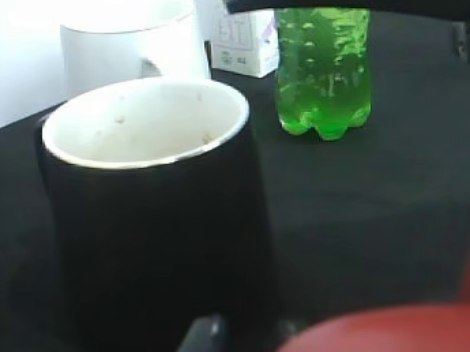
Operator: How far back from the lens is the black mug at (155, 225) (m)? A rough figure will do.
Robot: ~0.23 m
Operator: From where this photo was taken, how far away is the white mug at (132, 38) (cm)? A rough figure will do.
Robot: ~36 cm
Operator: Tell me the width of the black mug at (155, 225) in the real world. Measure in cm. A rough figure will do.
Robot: ~8 cm
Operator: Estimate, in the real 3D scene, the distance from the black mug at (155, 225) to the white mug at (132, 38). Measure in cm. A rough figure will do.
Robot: ~16 cm
